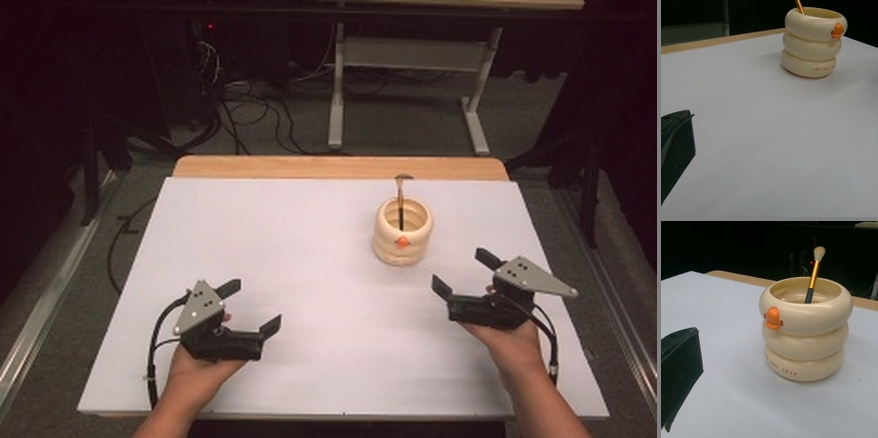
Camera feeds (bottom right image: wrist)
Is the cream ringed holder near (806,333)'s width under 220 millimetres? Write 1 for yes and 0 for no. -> 1
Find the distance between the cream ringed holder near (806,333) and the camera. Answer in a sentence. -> Measured from the camera, the cream ringed holder near (806,333) is 189 millimetres away.
